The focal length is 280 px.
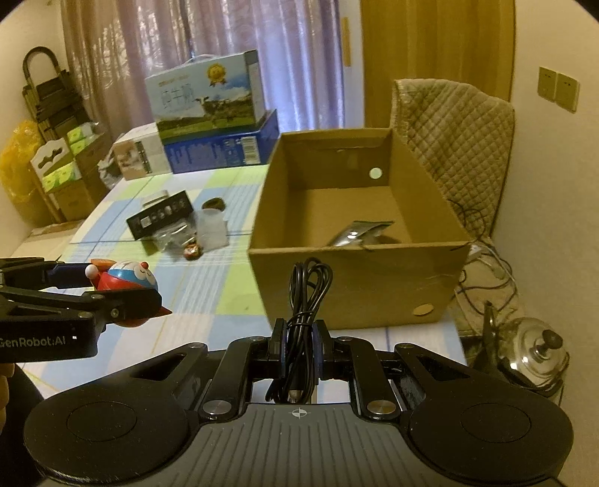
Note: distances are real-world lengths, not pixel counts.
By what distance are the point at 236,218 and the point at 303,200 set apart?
0.433 feet

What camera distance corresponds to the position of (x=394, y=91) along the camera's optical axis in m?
0.658

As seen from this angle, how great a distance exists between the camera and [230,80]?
532 millimetres

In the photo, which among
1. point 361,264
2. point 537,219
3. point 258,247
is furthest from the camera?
point 537,219

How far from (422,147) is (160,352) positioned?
2.640ft

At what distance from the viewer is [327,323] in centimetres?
32.0

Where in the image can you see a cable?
[305, 300]

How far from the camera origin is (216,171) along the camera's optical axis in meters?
0.687

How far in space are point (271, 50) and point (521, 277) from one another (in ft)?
5.210

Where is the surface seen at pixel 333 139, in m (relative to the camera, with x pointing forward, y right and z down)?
(0.486, 0.066, -0.222)

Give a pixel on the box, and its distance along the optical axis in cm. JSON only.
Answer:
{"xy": [359, 277], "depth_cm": 26.2}

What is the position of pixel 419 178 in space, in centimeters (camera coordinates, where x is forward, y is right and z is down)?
(35.7, 17.0, -11.4)

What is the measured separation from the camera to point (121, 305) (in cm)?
12.8

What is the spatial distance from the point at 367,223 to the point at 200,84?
0.504 meters

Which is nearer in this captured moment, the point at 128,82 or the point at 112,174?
the point at 112,174

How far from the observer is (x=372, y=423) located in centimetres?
5.2

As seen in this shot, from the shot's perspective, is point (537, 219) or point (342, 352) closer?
point (342, 352)

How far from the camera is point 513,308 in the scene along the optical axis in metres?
0.643

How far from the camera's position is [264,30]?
45.75 inches
